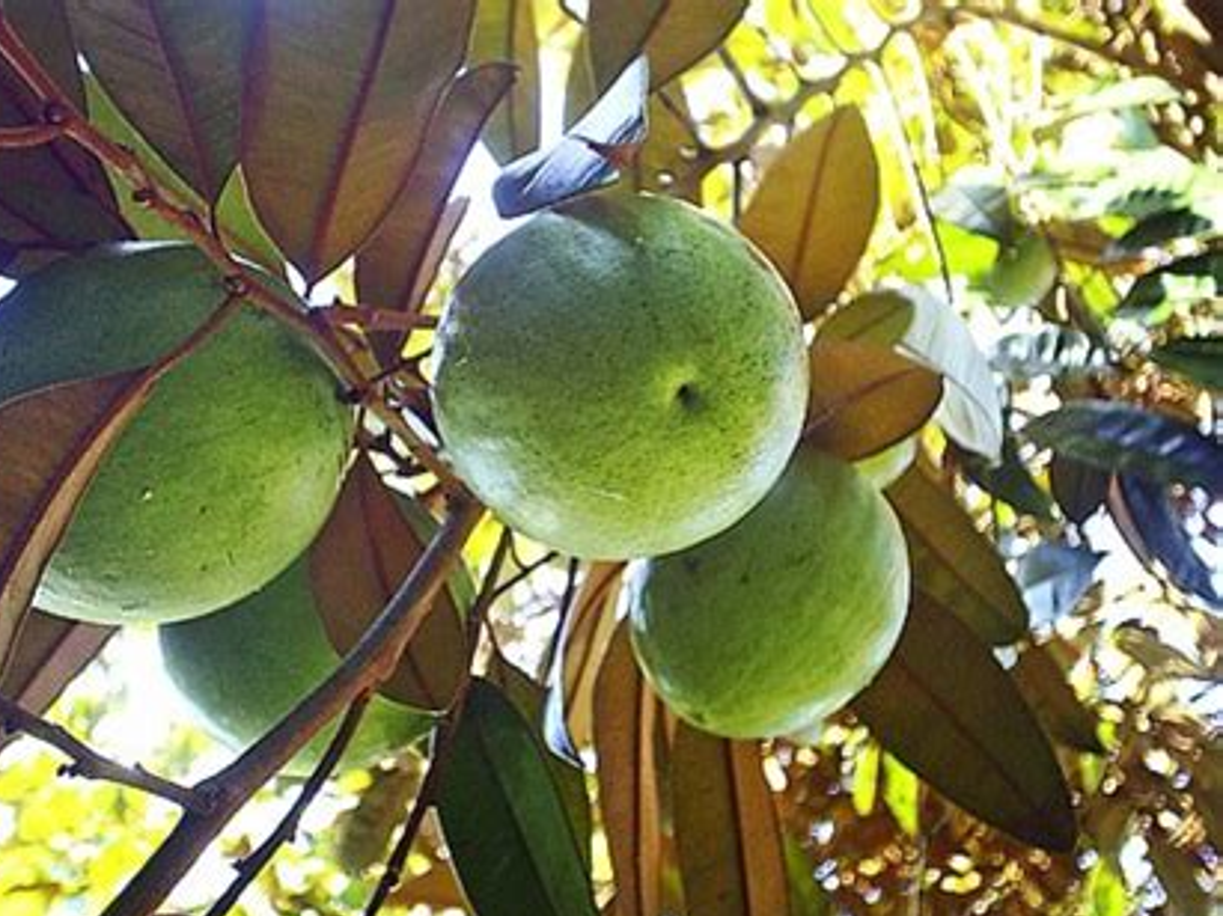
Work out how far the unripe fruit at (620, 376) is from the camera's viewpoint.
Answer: 56.1 cm
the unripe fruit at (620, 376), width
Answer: 7.0 cm
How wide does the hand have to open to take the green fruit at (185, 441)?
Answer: 7.3 cm
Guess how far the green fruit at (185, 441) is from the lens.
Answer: 58.5 cm
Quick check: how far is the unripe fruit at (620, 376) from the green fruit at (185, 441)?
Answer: 8.6 cm
